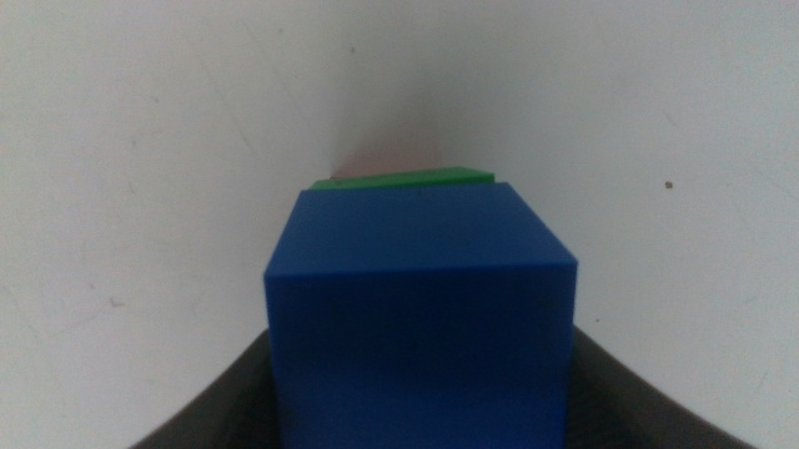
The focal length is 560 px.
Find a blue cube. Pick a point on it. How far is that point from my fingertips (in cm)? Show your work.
Where the fingertips would meet: at (417, 371), depth ≈ 11.9 cm
Blue cube: at (418, 312), depth ≈ 10.3 cm
Forward = object depth - fingertip depth = 10.3 - 11.9 = -1.6 cm
Right of the fingertips ≈ 0.0 cm
Down from the fingertips ≈ -1.5 cm
Straight-line distance = √(forward² + right² + down²) = √((-1.6)² + 0.0² + (-1.5)²) = 2.2 cm
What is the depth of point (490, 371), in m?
0.105
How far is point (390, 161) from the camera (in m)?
0.238
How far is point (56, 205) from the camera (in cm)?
23.0
